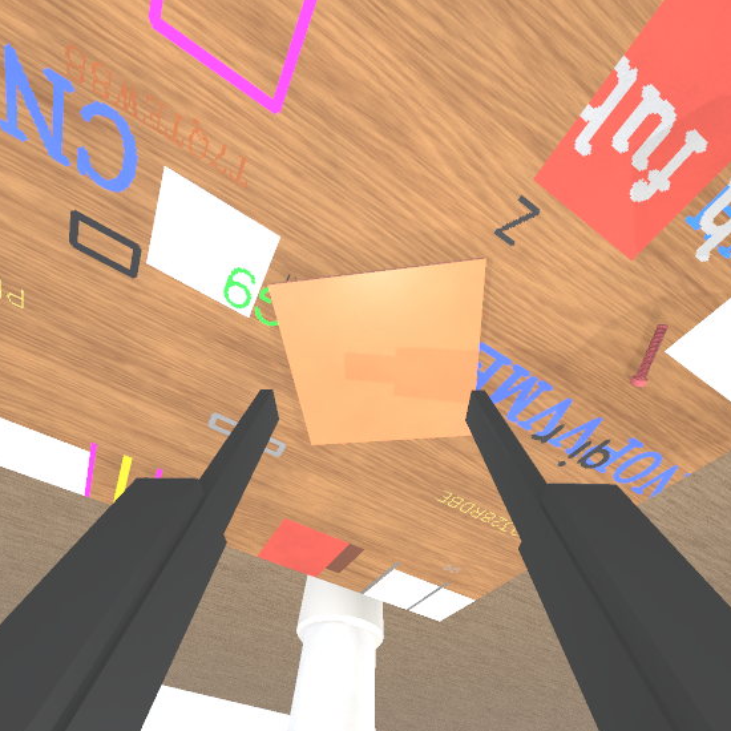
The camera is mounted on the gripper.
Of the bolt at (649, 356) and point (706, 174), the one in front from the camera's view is point (706, 174).
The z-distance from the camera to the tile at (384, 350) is 14.1cm.
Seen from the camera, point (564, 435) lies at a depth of 16.9cm.
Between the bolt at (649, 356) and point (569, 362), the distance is 3.6cm.
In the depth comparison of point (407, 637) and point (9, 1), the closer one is point (9, 1).
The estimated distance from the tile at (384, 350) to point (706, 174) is 14.7cm.
